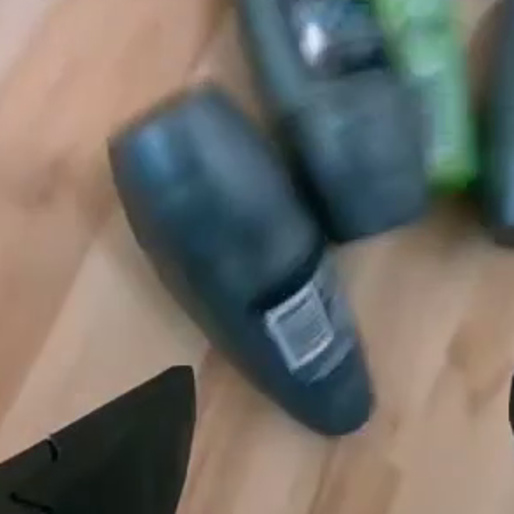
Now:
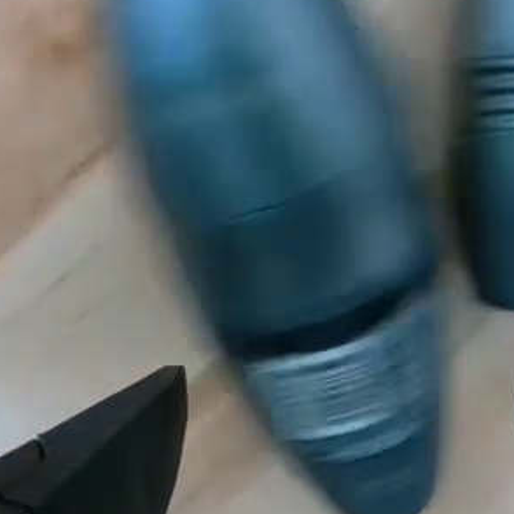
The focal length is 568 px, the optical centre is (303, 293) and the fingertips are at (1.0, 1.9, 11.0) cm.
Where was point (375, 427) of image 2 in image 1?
[329, 348]
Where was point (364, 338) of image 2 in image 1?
[305, 286]
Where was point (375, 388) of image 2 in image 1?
[320, 319]
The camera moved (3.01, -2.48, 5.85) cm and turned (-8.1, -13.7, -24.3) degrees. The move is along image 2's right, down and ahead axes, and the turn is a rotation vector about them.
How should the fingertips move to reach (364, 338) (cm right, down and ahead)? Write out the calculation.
Same point in image 1: (305, 286)
Lens distortion: small
Without the rotation = (305, 286) rotated by (8.1, 13.7, 24.3) degrees = (461, 237)
Parallax in y = 237 - 338 = -101 px
Pixels from centre = 237 - 293 = -56 px
Depth = (focal length * move down - pixels from centre * move ahead) / parallax = (568 * (-2.48) - (-56) * 5.85) / (-101) = (-1408.64 - (-327.6)) / (-101) = -1081.04 / (-101) = 10.7 cm
Right of the camera = (x - centre x) * depth / focal length = (364 - 303) * 10.7 / 568 = 1.1 cm
Down from the camera = (y - centre y) * depth / focal length = (338 - 293) * 10.7 / 568 = 0.8 cm
From the fingertips = (right, down, depth) - fingertips = (1.1, 0.8, 10.7) - (1.0, 1.9, 11.0) = (0.1, -1.1, -0.3) cm
Between the fingers? maybe
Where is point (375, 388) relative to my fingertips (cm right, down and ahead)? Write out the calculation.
Same point in image 1: (320, 319)
Lens distortion: small
Without the rotation = (320, 319) rotated by (8.1, 13.7, 24.3) degrees = (460, 274)
Parallax in y = 274 - 388 = -114 px
Pixels from centre = 274 - 293 = -19 px
Depth = (focal length * move down - pixels from centre * move ahead) / parallax = (568 * (-2.48) - (-19) * 5.85) / (-114) = (-1408.64 - (-111.15)) / (-114) = -1297.49 / (-114) = 11.4 cm
Right of the camera = (x - centre x) * depth / focal length = (375 - 303) * 11.4 / 568 = 1.4 cm
Down from the camera = (y - centre y) * depth / focal length = (388 - 293) * 11.4 / 568 = 1.9 cm
From the fingertips = (right, down, depth) - fingertips = (1.4, 1.9, 11.4) - (1.0, 1.9, 11.0) = (0.4, 0.0, 0.4) cm
Between the fingers? yes
